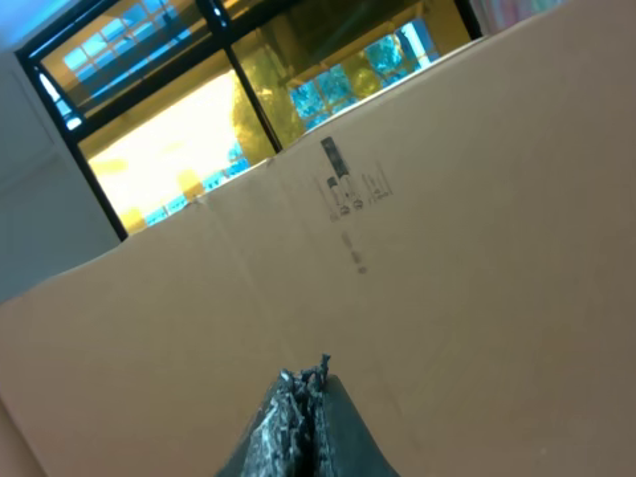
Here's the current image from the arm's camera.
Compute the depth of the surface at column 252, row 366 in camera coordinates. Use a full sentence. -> The camera sees the surface at column 252, row 366 at a depth of 80 cm.
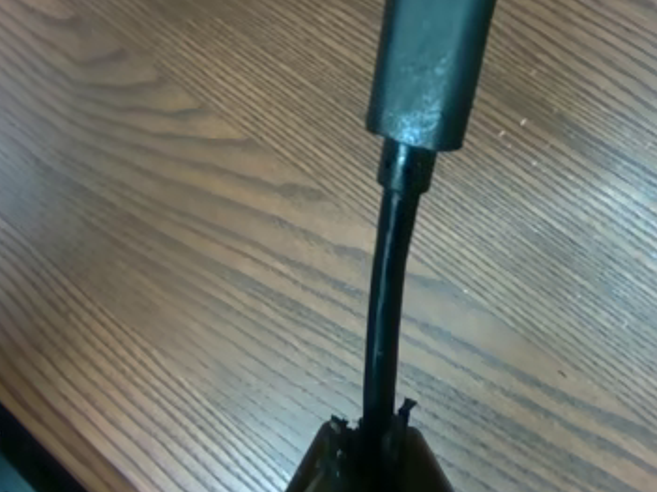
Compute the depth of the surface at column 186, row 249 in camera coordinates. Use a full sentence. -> The camera sees the surface at column 186, row 249 at a depth of 32 cm.
